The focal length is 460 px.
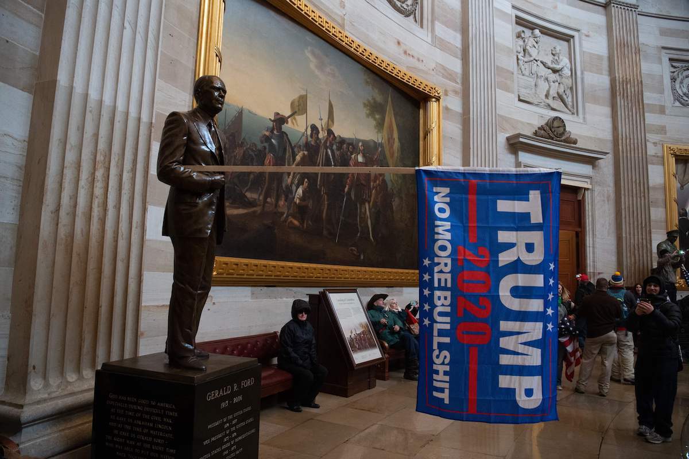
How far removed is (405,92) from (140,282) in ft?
23.4

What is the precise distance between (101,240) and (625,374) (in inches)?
317

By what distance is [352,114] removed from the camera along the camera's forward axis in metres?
8.14

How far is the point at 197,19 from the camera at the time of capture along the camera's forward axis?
5.26 meters

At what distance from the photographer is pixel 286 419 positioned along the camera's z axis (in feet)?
16.8

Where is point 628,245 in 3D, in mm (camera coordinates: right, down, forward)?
(7974, 460, 12805)

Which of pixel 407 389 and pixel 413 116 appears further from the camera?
pixel 413 116

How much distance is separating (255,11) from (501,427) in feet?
20.1

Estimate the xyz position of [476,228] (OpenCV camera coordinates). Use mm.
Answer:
(782, -5, 2693)

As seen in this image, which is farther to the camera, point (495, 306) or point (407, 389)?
point (407, 389)

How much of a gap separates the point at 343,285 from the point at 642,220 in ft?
32.8

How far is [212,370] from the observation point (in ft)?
9.76

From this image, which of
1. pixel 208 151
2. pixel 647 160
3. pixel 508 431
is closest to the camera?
pixel 208 151

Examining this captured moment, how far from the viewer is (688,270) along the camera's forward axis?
12.3 metres

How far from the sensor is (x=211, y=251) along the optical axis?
10.9ft

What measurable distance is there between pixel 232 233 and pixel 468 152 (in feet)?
22.8

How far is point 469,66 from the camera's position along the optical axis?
1109 cm

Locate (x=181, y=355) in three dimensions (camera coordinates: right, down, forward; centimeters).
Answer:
(-110, 85, 307)

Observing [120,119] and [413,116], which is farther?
[413,116]

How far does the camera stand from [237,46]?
19.8 feet

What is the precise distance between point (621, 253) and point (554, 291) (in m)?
12.2

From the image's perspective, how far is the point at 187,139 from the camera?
316cm

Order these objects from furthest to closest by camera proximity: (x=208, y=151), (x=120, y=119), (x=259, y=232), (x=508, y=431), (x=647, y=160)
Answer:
(x=647, y=160)
(x=259, y=232)
(x=508, y=431)
(x=120, y=119)
(x=208, y=151)
